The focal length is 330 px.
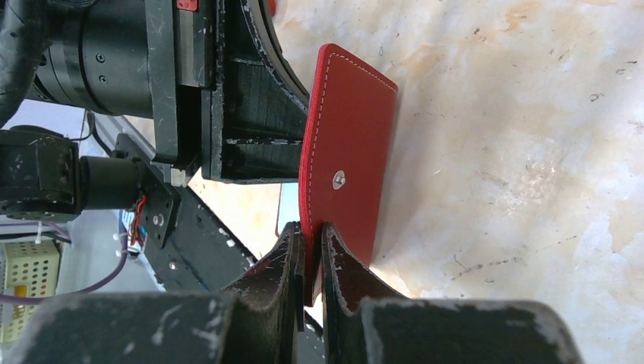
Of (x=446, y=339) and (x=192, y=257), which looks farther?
(x=192, y=257)

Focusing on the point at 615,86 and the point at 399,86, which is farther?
the point at 399,86

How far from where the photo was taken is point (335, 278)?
8.4cm

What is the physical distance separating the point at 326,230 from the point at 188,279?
0.835ft

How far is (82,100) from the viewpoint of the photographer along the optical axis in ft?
0.509

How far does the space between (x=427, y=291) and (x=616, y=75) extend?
0.409 feet

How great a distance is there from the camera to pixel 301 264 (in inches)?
3.98

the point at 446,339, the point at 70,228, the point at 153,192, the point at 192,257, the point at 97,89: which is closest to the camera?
the point at 446,339

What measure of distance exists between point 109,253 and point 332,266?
1.695 feet

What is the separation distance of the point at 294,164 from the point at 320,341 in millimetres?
124

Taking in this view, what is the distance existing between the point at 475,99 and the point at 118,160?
1.283 feet

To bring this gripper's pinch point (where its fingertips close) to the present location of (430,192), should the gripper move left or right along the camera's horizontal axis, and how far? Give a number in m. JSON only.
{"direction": "right", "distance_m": 0.062}

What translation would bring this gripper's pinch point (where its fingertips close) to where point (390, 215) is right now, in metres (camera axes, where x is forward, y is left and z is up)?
(0.041, -0.044, 0.002)

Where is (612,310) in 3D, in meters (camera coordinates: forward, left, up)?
(0.126, -0.112, -0.049)

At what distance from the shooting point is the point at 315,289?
12.7cm

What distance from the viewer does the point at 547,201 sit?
14.0 cm

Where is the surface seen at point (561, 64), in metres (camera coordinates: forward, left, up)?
(0.138, -0.102, 0.051)

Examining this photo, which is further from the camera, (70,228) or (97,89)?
(70,228)

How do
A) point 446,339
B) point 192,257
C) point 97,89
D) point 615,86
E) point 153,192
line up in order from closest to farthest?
point 446,339 → point 615,86 → point 97,89 → point 192,257 → point 153,192

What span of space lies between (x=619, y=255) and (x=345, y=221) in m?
0.108

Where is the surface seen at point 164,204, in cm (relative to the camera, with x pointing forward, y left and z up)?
(36.1, 17.4, -2.2)

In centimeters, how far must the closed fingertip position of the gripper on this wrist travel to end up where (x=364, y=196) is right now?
3.6

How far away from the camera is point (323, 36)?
226 mm

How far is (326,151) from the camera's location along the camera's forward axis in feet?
0.438

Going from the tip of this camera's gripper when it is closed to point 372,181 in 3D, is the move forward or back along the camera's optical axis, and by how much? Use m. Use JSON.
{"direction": "forward", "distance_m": 0.026}

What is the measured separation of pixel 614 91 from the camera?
0.416 ft

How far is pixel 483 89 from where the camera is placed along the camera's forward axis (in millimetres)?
158
